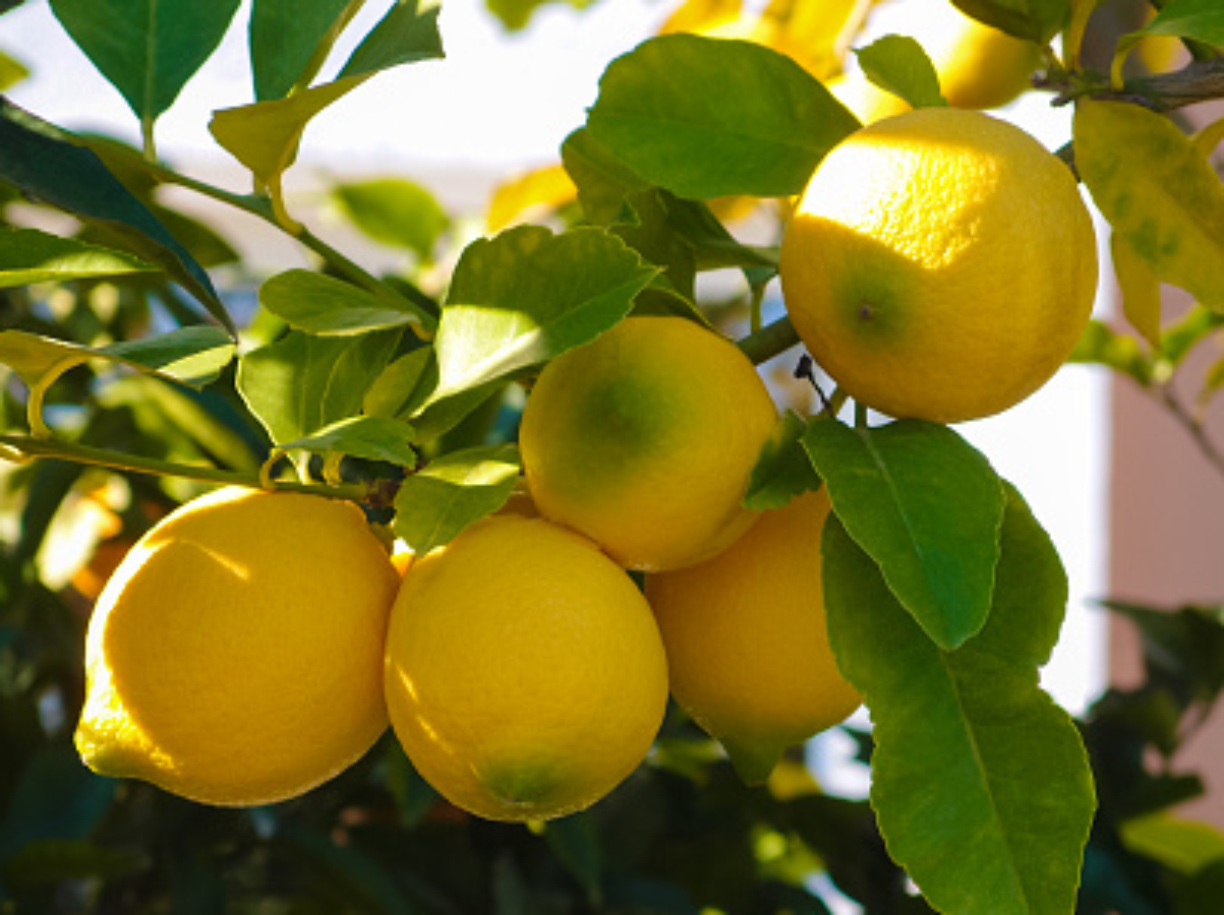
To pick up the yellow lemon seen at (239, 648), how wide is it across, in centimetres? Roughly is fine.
around 7 centimetres

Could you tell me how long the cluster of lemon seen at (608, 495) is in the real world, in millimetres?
around 239 millimetres

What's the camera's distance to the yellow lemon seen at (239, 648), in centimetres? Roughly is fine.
around 53 centimetres

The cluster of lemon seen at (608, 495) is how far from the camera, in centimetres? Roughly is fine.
around 52 centimetres

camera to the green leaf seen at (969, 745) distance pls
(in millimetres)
around 501 millimetres

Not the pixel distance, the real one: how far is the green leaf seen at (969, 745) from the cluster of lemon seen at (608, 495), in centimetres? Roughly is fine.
around 9 centimetres

